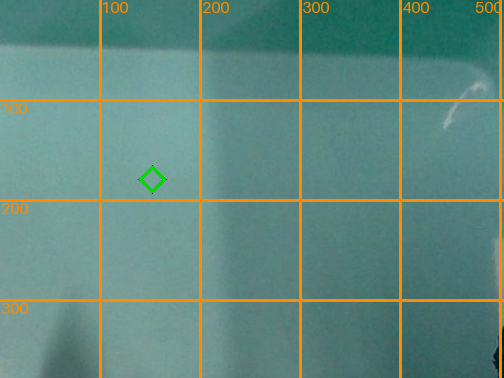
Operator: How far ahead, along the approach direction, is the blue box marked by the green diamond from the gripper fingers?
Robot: 43 mm
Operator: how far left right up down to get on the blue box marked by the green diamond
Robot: 18 mm to the left; 0 mm up
